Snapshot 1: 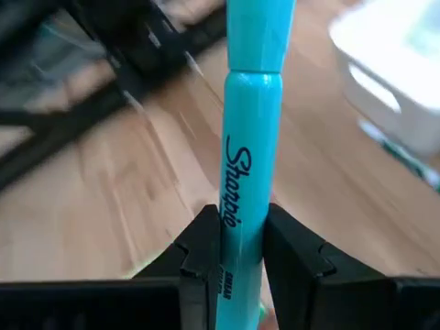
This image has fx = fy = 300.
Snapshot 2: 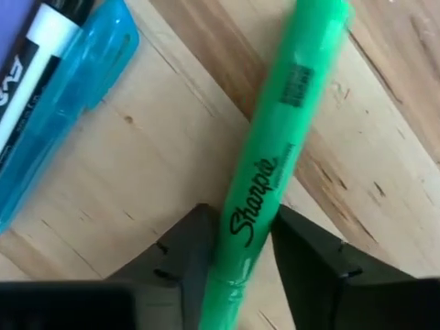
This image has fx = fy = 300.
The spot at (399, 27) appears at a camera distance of 9.4 centimetres.
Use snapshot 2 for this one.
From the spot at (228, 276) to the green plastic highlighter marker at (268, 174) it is 3.3 centimetres.
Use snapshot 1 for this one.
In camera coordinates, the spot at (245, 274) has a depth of 9.6 centimetres.
